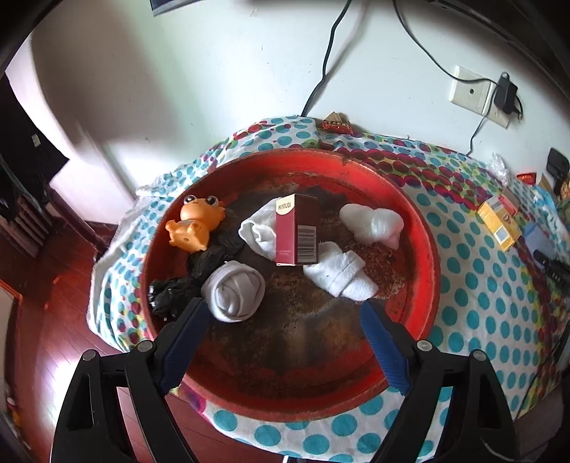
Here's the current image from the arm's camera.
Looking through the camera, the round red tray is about eighteen centimetres away.
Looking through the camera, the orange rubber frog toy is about twenty-four centimetres away.
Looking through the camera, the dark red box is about nineteen centimetres away.
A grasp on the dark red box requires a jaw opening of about four centimetres.
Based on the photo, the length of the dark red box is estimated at six centimetres.
